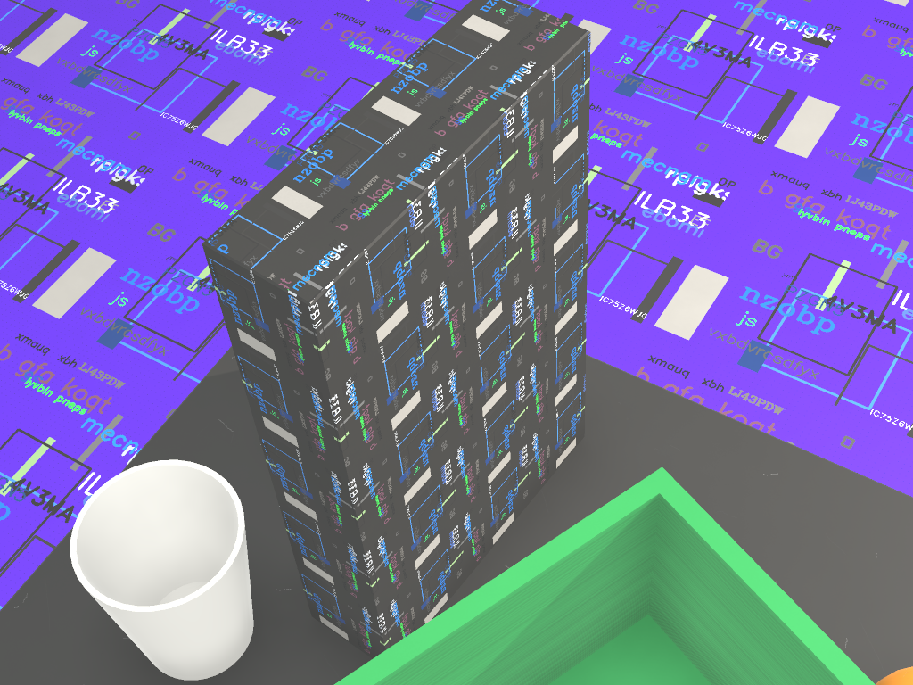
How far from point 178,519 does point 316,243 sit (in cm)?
26.2

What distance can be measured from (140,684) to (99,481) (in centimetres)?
118.9

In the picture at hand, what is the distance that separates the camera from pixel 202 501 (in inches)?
28.74

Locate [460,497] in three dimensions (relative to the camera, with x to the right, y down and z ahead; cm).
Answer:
(0.2, 7.6, 71.5)

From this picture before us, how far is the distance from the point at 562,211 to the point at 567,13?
1.837m

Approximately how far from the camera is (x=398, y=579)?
0.699 meters

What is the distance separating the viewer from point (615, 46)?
7.759ft

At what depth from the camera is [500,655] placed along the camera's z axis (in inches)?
26.50

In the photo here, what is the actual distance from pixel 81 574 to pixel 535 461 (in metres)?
0.244

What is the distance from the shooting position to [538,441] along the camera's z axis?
77.0 cm

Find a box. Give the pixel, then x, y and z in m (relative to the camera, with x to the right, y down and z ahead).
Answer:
(420, 316), at (-0.015, -0.011, 0.589)

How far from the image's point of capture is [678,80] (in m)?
2.306

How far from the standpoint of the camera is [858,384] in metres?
1.922

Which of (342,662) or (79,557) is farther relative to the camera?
(342,662)

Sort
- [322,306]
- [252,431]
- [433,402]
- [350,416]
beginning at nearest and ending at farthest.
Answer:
[322,306]
[350,416]
[433,402]
[252,431]

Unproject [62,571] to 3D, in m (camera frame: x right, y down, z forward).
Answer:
(-0.215, 0.125, 0.795)

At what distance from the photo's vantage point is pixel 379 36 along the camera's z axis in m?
2.417

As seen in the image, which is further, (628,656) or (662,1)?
(662,1)
